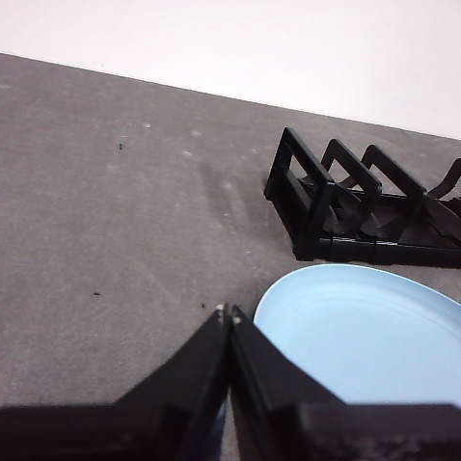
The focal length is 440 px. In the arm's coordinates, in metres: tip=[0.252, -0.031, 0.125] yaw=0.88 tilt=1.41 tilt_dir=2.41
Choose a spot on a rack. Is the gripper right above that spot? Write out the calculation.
Rack: at (404, 217)
Going straight down, the gripper lands: below the image
Gap right in the image ≈ 0.181 m
Gap up in the image ≈ 0.253 m
Image right, in the arm's axes = (cos(yaw), sin(yaw)) = (cos(0.88), sin(0.88)) = (0.637, 0.771)
Image up, in the arm's axes = (-sin(yaw), cos(yaw)) = (-0.771, 0.637)
Move = gap right × image right + gap up × image up = 0.181 × (0.637, 0.771) + 0.253 × (-0.771, 0.637) = (-0.080, 0.301) m
Goal = tip + move = (0.252, -0.031) + (-0.080, 0.301) = (0.172, 0.270) m
Distance to move = √((-0.080)² + 0.301²) = 0.311 m
Lined up (within 0.02 m)? 0.311 ≥ 0.02, so no
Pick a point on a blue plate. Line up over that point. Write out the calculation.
Blue plate: at (385, 341)
Going straight down, the gripper lands: below the image
Gap right in the image ≈ 0.144 m
Gap up in the image ≈ 0.136 m
Image right, in the arm's axes = (cos(yaw), sin(yaw)) = (cos(0.88), sin(0.88)) = (0.637, 0.771)
Image up, in the arm's axes = (-sin(yaw), cos(yaw)) = (-0.771, 0.637)
Move = gap right × image right + gap up × image up = 0.144 × (0.637, 0.771) + 0.136 × (-0.771, 0.637) = (-0.013, 0.198) m
Goal = tip + move = (0.252, -0.031) + (-0.013, 0.198) = (0.239, 0.167) m
Distance to move = √((-0.013)² + 0.198²) = 0.198 m
Lined up before the move (within 0.02 m)? 0.198 ≥ 0.02, so no
